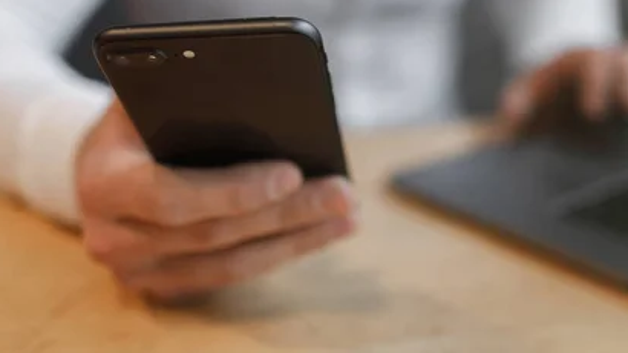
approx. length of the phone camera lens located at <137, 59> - 0.8 inches
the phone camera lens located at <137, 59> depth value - 23.1 inches
